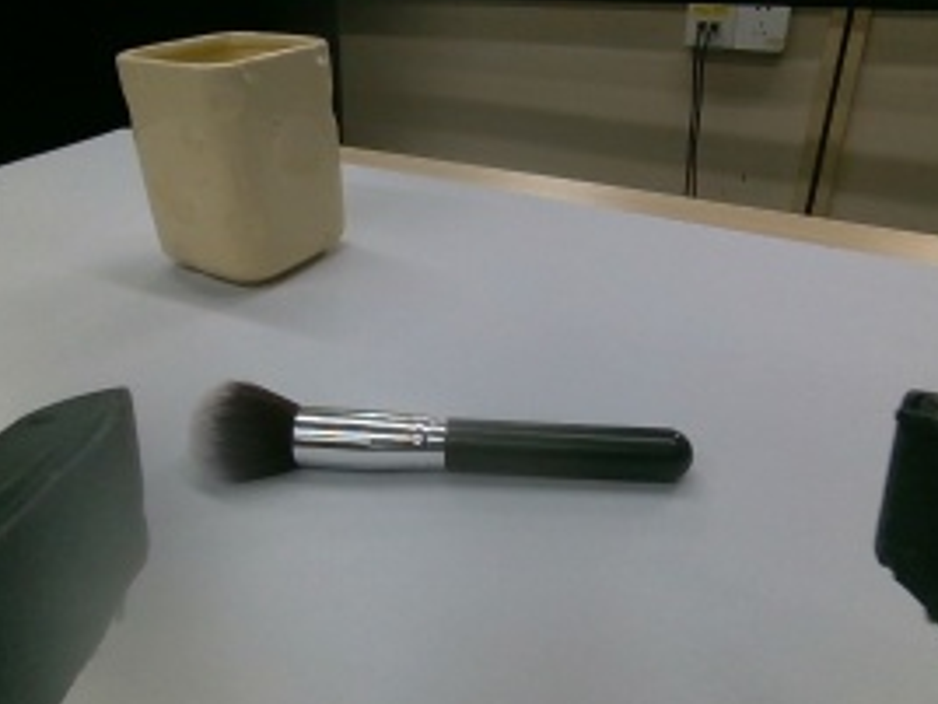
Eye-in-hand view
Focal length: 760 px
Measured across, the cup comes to 9.9 centimeters.
